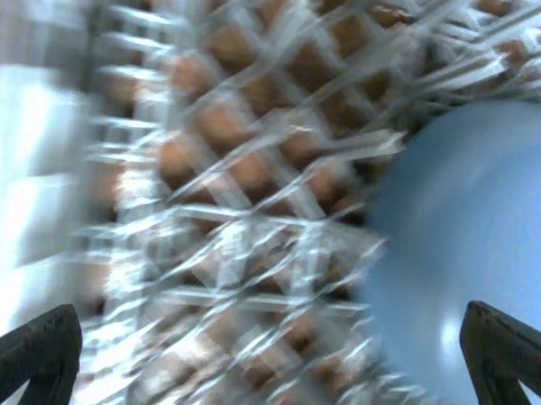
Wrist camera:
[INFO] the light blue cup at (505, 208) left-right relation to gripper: right
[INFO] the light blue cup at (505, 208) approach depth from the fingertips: 9.6 cm
